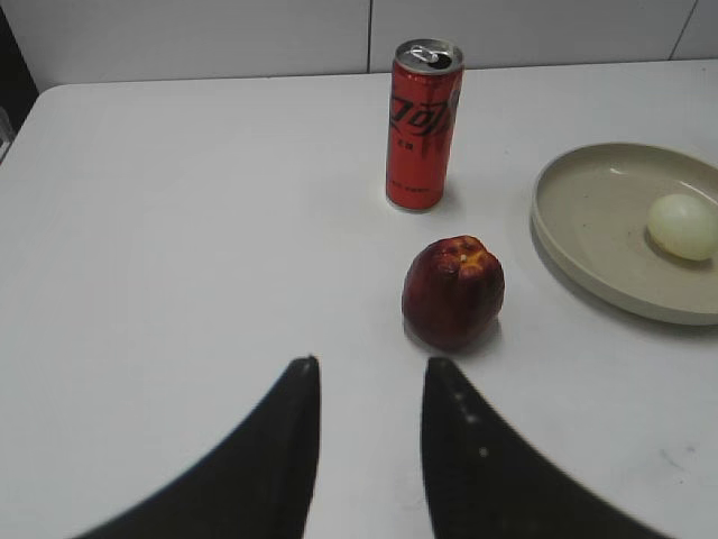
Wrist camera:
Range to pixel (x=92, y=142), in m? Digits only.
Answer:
0.557
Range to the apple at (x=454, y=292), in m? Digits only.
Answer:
0.334
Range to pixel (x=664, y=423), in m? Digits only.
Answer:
0.339
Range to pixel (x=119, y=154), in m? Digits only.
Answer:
0.541
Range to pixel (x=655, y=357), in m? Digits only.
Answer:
0.370
